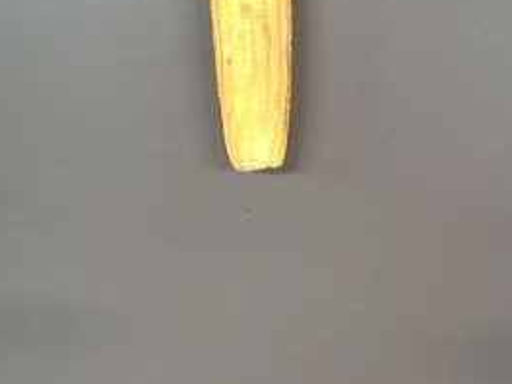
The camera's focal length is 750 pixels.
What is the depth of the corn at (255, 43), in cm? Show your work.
Real size: about 4.7 cm
Edge pixels: (214, 46), (289, 42)
Size in pixels = sqrt((289 - 214)^2 + (46 - 42)^2) = 75 px
Depth = focal length * real size / size in pixels = 750 * 4.7 / 75 = 47.0 cm
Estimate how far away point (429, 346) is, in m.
0.563
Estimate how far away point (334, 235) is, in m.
0.541
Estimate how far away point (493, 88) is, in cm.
51.3
